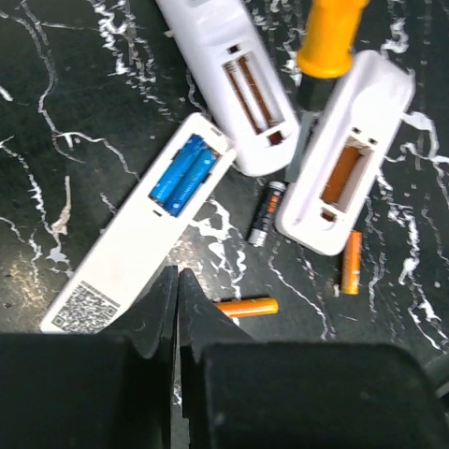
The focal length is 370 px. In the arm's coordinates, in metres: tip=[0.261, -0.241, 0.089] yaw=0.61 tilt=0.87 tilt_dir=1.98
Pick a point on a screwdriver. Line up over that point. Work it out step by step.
Screwdriver: pixel (333, 21)
Going straight down, the gripper lands at: (154, 260)
Error right in the image ≈ 0.041 m
Error up in the image ≈ 0.086 m
Image right, in the arm's axes = (cos(yaw), sin(yaw)) = (cos(0.61), sin(0.61)) = (0.820, 0.573)
Image up, in the arm's axes = (-sin(yaw), cos(yaw)) = (-0.573, 0.820)
Move = error right × image right + error up × image up = 0.041 × (0.820, 0.573) + 0.086 × (-0.573, 0.820) = (-0.016, 0.094) m
Goal = tip + move = (0.261, -0.241) + (-0.016, 0.094) = (0.245, -0.147) m
Length of the move = √((-0.016)² + 0.094²) = 0.095 m
Already lined up (within 0.02 m)? 0.095 ≥ 0.02, so no
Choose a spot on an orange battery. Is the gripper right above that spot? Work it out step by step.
Orange battery: pixel (352, 256)
Going straight down, the gripper lands at: (154, 260)
Error right in the image ≈ 0.136 m
Error up in the image ≈ 0.000 m
Image right, in the arm's axes = (cos(yaw), sin(yaw)) = (cos(0.61), sin(0.61)) = (0.820, 0.573)
Image up, in the arm's axes = (-sin(yaw), cos(yaw)) = (-0.573, 0.820)
Move = error right × image right + error up × image up = 0.136 × (0.820, 0.573) + 0.000 × (-0.573, 0.820) = (0.112, 0.078) m
Goal = tip + move = (0.261, -0.241) + (0.112, 0.078) = (0.373, -0.163) m
Length of the move = √(0.112² + 0.078²) = 0.136 m
Lined up (within 0.02 m)? 0.136 ≥ 0.02, so no
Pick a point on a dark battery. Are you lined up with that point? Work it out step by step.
Dark battery: pixel (262, 222)
Going straight down, the gripper lands at: (154, 260)
Error right in the image ≈ 0.070 m
Error up in the image ≈ 0.022 m
Image right, in the arm's axes = (cos(yaw), sin(yaw)) = (cos(0.61), sin(0.61)) = (0.820, 0.573)
Image up, in the arm's axes = (-sin(yaw), cos(yaw)) = (-0.573, 0.820)
Move = error right × image right + error up × image up = 0.070 × (0.820, 0.573) + 0.022 × (-0.573, 0.820) = (0.045, 0.058) m
Goal = tip + move = (0.261, -0.241) + (0.045, 0.058) = (0.306, -0.183) m
Length of the move = √(0.045² + 0.058²) = 0.073 m
Lined up (within 0.02 m)? 0.073 ≥ 0.02, so no
